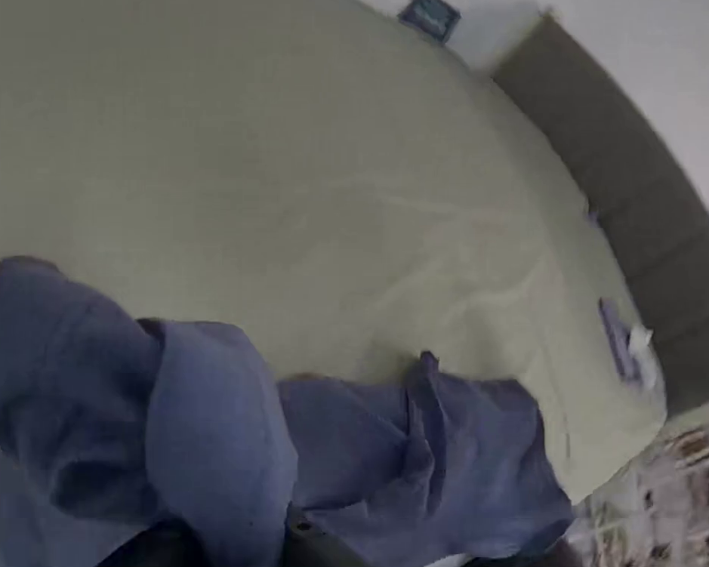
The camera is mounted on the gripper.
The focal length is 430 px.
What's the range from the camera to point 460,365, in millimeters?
419 mm.
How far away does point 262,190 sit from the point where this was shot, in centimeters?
36.7 cm.
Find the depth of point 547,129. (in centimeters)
111.1 cm.
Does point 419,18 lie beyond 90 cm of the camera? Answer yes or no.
Yes.
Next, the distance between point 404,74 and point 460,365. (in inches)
23.6 in.
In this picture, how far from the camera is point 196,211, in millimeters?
312 mm.
